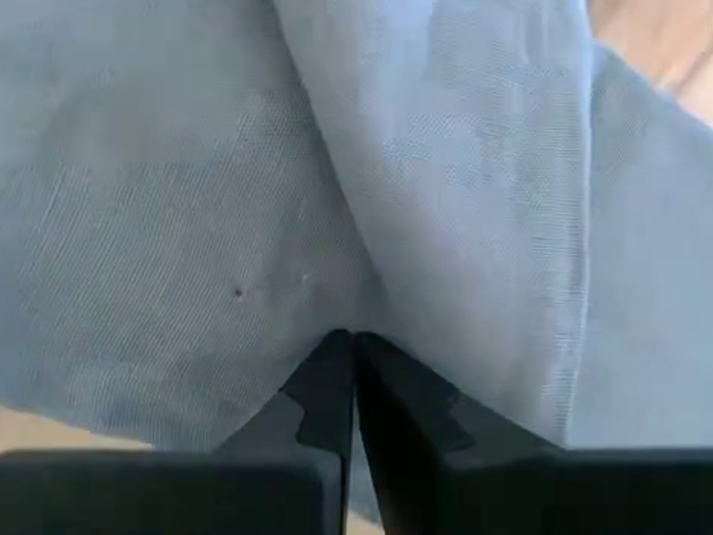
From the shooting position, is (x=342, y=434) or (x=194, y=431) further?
(x=194, y=431)

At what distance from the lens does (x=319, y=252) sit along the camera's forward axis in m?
0.108

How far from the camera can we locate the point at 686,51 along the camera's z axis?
0.417ft

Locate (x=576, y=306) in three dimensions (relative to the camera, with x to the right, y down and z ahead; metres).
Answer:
(0.050, 0.009, 0.118)

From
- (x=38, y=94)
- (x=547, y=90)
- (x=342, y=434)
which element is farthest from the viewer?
(x=547, y=90)

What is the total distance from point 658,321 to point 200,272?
0.113 metres

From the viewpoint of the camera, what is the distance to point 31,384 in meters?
0.090

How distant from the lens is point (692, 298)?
133 millimetres

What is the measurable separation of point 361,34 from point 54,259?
0.075 meters

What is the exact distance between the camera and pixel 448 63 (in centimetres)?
10.8

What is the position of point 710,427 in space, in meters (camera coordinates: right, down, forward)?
(0.090, 0.041, 0.133)

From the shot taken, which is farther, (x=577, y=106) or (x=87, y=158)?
(x=577, y=106)

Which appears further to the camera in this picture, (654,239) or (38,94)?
(654,239)

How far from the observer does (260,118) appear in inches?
4.16

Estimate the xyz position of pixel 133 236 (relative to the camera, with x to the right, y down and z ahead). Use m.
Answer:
(-0.045, -0.006, 0.097)

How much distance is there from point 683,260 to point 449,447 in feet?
0.336

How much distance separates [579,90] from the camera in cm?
11.7

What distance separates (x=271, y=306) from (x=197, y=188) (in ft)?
0.096

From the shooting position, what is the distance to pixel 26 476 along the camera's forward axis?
3.2 centimetres

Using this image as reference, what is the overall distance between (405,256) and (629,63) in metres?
0.075

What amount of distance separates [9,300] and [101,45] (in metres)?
0.054

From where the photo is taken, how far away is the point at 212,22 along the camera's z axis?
103mm

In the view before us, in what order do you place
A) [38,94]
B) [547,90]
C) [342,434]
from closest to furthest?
[342,434], [38,94], [547,90]
